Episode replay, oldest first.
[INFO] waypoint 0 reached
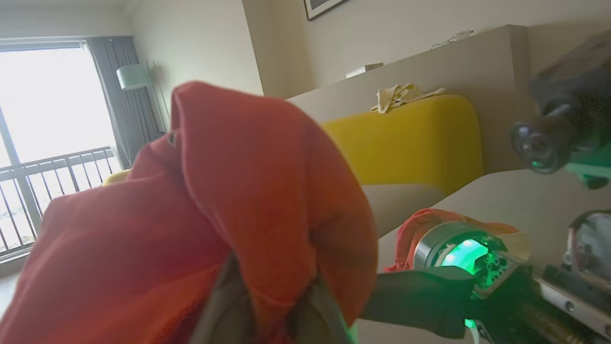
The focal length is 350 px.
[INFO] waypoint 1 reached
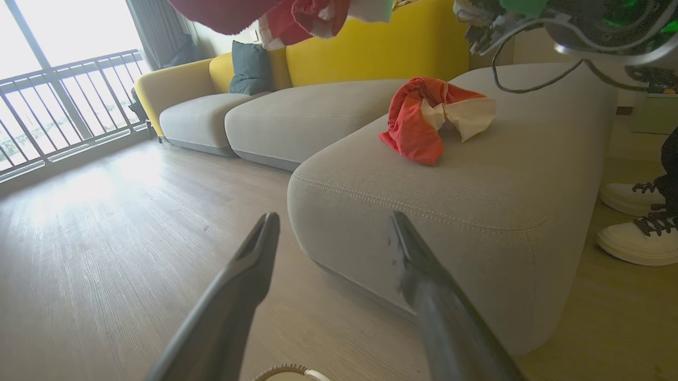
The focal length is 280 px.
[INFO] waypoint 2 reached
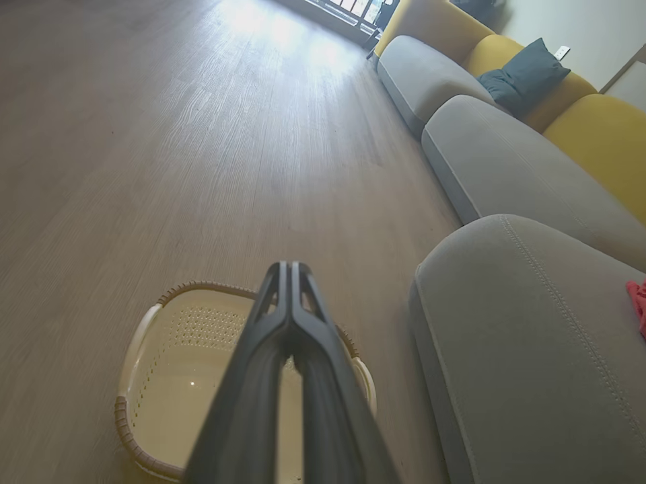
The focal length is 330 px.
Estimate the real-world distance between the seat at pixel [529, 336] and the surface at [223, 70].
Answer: Roughly 1.33 metres in a straight line.
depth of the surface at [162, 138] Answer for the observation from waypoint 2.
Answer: Estimated at 0.83 metres.
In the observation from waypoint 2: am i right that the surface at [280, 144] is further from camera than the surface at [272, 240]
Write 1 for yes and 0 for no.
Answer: 1
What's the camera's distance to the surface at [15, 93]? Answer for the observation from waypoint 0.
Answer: 2.66 metres, roughly.
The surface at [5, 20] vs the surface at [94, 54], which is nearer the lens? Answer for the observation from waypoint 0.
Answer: That would be the surface at [5, 20].
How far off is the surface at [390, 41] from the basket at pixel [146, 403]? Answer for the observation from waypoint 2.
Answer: I get 2.61 metres.
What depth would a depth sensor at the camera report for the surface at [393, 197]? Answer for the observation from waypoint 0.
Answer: Estimated at 1.16 metres.
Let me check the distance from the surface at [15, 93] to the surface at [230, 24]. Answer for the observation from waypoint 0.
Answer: Just about 1.95 metres.
